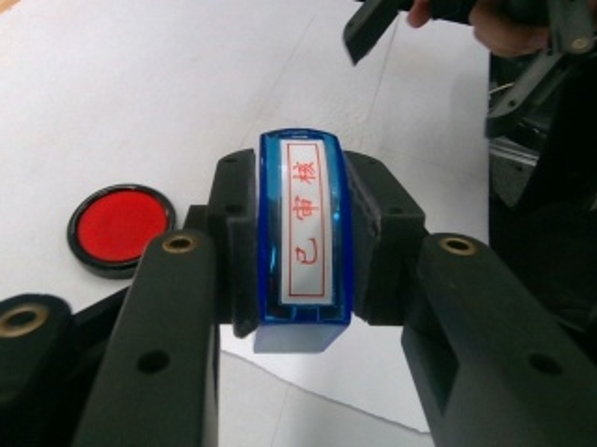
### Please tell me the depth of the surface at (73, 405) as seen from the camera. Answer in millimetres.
60 mm

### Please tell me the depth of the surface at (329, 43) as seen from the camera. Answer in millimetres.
433 mm

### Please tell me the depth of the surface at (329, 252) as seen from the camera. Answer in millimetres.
87 mm

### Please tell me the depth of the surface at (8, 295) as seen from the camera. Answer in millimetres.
227 mm

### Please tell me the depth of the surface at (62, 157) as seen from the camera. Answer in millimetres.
294 mm

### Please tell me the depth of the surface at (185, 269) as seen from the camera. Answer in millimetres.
71 mm

